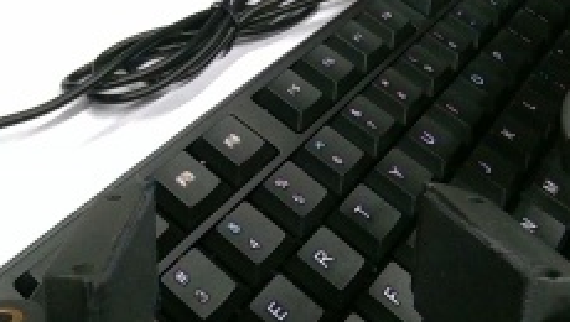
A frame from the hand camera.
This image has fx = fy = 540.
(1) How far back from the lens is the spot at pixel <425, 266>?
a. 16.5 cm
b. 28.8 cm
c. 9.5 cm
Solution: c.
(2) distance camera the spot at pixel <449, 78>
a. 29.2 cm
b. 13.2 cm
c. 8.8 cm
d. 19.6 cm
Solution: d.
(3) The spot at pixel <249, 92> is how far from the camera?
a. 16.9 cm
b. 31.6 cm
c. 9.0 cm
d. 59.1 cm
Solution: a.
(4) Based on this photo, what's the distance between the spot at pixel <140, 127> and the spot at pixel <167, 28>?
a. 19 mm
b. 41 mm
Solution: b.
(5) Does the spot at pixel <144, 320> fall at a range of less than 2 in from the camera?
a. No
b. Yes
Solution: a.
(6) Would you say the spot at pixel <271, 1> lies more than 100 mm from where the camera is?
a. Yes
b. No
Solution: a.
